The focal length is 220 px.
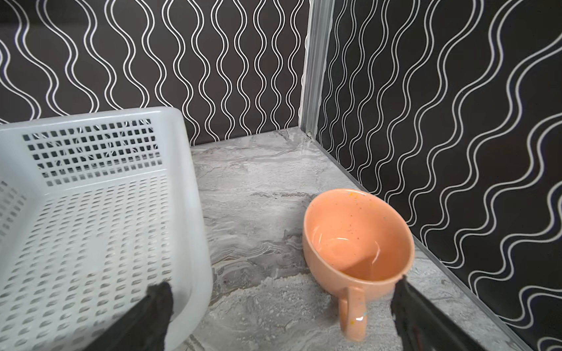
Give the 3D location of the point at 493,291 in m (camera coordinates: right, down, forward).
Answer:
(0.284, 0.144, 0.298)

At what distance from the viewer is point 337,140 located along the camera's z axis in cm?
54.0

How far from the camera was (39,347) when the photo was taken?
8.50 inches

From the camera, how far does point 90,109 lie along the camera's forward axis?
406mm

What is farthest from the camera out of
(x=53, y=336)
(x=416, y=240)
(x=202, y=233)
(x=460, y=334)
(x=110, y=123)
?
(x=416, y=240)

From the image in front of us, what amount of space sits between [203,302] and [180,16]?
17.17 inches

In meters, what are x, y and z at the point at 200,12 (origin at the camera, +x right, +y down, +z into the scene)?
(-0.146, -0.278, 0.395)

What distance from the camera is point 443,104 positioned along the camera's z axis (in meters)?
0.296

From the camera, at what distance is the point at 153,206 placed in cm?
34.6

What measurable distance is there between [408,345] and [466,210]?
0.301 meters

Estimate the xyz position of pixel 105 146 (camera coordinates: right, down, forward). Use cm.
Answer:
(-26.9, -4.3, 34.3)

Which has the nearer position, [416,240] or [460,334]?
[460,334]

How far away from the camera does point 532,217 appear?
0.242m

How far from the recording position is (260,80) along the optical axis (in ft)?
1.668

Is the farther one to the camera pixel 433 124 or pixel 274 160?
pixel 274 160

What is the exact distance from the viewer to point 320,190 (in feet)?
1.302

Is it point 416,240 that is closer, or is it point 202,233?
point 202,233

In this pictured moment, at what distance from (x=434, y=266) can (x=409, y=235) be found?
10.5 cm

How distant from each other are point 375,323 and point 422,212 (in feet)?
0.672

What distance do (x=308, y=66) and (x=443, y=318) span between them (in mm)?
542

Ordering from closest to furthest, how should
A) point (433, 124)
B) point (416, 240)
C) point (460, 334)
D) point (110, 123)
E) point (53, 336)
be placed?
point (460, 334)
point (53, 336)
point (433, 124)
point (110, 123)
point (416, 240)

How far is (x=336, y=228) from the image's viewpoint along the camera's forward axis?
0.306 m

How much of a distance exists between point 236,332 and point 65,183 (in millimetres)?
330
